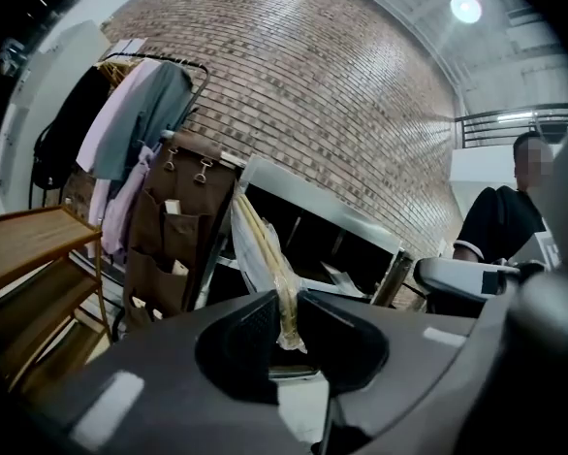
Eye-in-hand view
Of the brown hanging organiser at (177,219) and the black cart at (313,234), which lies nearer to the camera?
brown hanging organiser
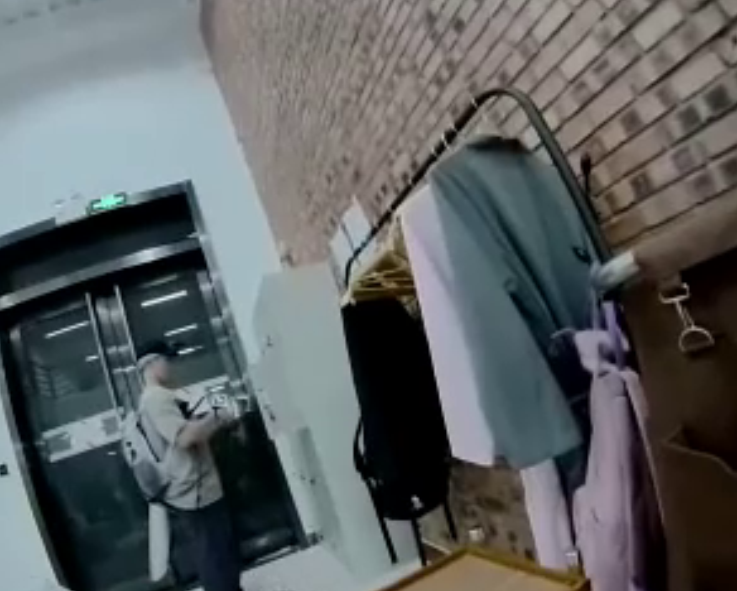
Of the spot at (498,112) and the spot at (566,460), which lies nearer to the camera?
spot at (566,460)
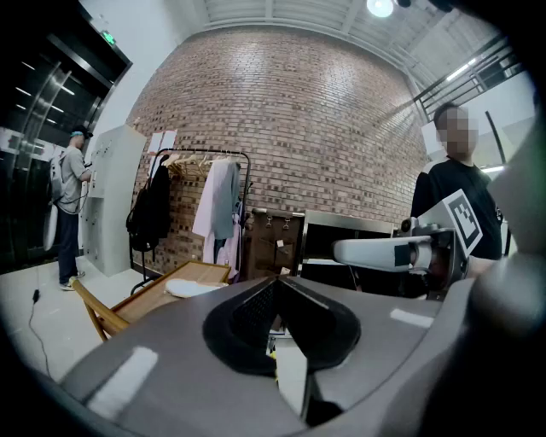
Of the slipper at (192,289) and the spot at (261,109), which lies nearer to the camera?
slipper at (192,289)
